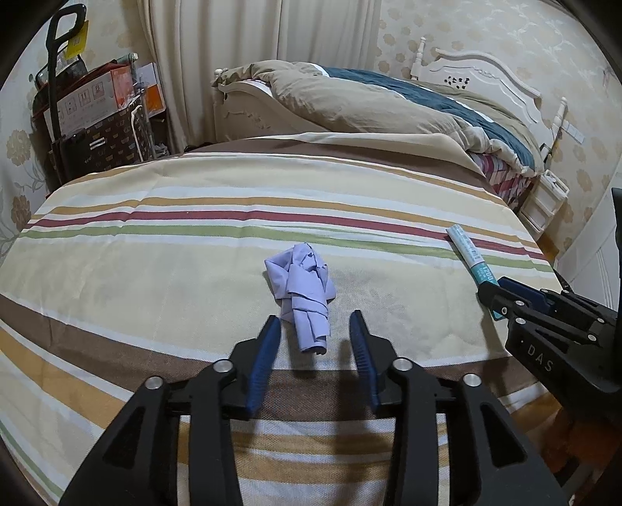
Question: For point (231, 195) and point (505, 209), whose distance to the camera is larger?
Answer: point (505, 209)

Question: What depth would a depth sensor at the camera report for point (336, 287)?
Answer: 0.153 m

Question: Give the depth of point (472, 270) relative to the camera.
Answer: 0.170 m

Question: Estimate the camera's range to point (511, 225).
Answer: 0.235 m

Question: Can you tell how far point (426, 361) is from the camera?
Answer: 0.123 m

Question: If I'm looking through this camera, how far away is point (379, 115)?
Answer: 0.366 m

